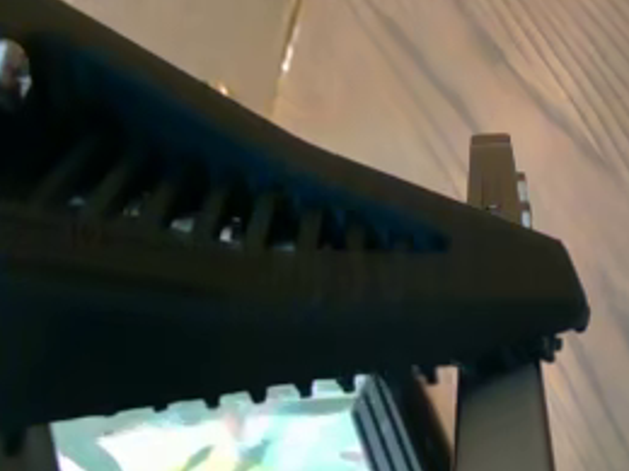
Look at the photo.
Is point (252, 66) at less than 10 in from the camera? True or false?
False
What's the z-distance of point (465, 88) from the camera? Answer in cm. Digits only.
44.1
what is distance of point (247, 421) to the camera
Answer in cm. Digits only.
114.4
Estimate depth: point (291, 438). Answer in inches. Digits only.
47.2
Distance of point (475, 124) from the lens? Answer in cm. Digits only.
43.1
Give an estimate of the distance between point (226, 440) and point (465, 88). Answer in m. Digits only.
0.838
